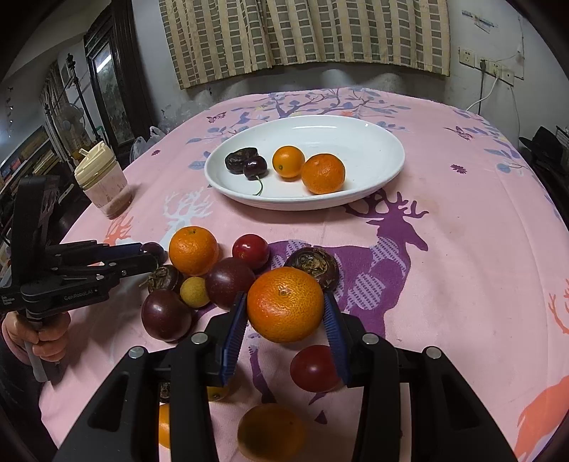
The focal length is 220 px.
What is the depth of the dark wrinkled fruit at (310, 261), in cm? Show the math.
Actual span ≈ 3.9 cm
Endpoints: (294, 251), (338, 279)
Span in pixels = √((338 − 294)² + (279 − 251)²) = 52 px
Distance = focal length × actual span ÷ span in pixels = 220 × 3.9 ÷ 52 = 16.5 cm
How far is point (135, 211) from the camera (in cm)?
28.1
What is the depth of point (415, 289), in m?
0.142
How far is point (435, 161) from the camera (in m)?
0.248
